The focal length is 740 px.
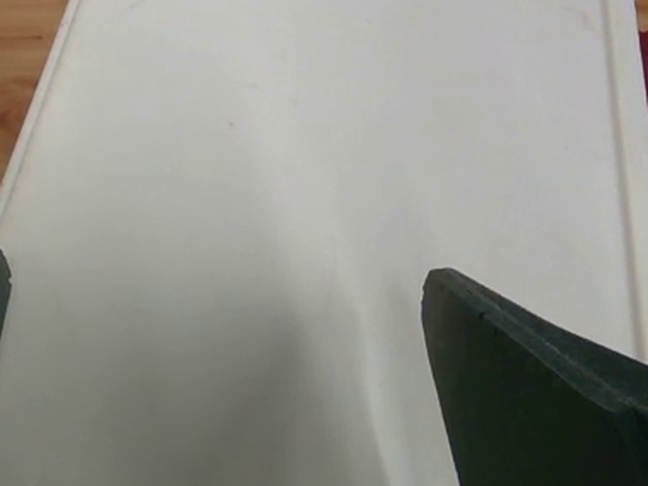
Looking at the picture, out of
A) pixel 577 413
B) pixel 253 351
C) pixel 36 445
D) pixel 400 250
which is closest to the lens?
pixel 577 413

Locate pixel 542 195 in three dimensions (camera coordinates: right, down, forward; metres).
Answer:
(0.056, -0.013, 0.202)

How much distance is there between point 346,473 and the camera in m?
0.154

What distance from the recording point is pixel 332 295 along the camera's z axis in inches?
6.62

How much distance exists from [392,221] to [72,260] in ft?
0.250

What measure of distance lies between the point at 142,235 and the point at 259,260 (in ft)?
0.086

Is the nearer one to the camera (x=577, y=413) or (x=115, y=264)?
(x=577, y=413)

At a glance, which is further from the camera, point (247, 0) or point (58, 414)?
point (247, 0)

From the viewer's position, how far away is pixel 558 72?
0.222m

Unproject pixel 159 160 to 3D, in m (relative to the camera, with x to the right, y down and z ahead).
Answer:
(-0.038, -0.019, 0.164)

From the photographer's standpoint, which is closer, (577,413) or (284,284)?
(577,413)

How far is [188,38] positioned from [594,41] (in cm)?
12.7

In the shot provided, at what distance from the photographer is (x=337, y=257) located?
0.172 m

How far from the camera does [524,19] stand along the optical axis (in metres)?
0.226

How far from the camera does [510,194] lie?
0.650 feet

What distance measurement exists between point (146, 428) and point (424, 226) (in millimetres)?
83

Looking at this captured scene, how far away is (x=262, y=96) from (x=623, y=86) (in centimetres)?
11.4

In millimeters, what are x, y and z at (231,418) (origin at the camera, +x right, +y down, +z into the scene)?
(-19, 35, 149)

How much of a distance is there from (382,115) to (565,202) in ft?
0.176

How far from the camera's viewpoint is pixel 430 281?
15.1 centimetres

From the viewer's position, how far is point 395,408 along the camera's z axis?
16.4cm

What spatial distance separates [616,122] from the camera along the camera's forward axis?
0.223m

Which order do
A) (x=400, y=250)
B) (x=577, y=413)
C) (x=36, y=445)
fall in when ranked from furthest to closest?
(x=400, y=250), (x=36, y=445), (x=577, y=413)
